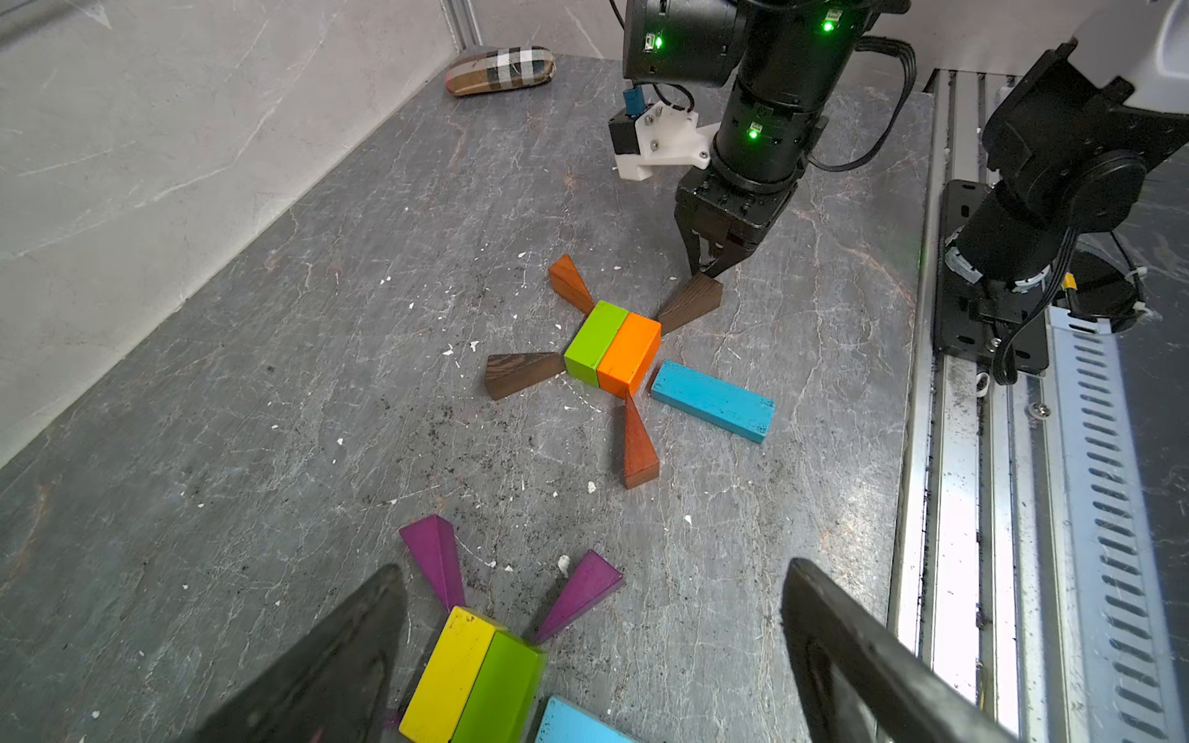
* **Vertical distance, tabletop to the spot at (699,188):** 11.5 centimetres
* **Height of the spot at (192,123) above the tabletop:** 10.7 centimetres
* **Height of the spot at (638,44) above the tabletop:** 20.4 centimetres
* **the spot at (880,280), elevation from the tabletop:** 0.0 centimetres
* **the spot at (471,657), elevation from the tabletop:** 3.0 centimetres
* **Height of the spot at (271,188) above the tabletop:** 1.9 centimetres
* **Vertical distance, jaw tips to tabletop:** 19.9 centimetres
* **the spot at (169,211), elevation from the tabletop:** 6.2 centimetres
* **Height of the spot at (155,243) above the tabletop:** 4.8 centimetres
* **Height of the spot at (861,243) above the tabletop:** 0.0 centimetres
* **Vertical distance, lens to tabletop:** 30.6 centimetres
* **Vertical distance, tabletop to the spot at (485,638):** 3.0 centimetres
